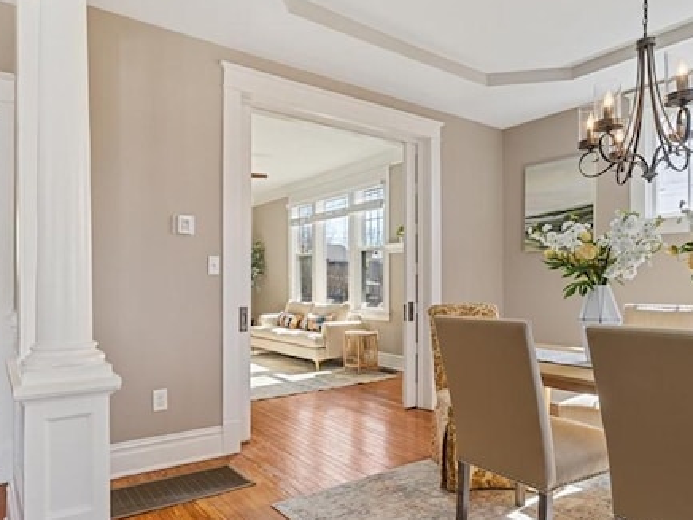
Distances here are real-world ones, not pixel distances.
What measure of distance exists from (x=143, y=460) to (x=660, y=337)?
2.65 m

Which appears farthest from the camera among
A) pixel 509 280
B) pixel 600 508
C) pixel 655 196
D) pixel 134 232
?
pixel 509 280

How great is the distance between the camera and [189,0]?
2762 millimetres

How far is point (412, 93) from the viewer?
4.08m

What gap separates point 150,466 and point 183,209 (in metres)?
1.52

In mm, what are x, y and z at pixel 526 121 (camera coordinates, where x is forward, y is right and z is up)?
(4816, 1660, 1266)

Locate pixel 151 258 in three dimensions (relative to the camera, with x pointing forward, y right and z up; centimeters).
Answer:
(292, -113, 1)

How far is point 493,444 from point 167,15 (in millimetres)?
2769

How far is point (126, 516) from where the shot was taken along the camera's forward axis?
2.28m

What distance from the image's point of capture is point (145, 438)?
2.84 m

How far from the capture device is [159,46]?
9.80ft

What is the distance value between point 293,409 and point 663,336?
11.2ft

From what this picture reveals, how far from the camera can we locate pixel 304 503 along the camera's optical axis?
2.45 meters

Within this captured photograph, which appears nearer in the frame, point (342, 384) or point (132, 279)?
point (132, 279)

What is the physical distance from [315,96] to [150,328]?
1.95 metres

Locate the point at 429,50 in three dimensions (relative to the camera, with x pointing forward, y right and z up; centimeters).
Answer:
(363, 58, 145)

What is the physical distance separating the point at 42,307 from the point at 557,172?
4136mm

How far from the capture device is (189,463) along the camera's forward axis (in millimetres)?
2950

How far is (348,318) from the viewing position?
272 inches

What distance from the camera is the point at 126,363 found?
2.81 m

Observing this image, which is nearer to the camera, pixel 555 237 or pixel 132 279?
pixel 555 237

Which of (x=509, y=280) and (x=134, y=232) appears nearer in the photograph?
(x=134, y=232)

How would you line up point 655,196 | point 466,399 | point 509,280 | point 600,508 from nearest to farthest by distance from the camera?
1. point 466,399
2. point 600,508
3. point 655,196
4. point 509,280
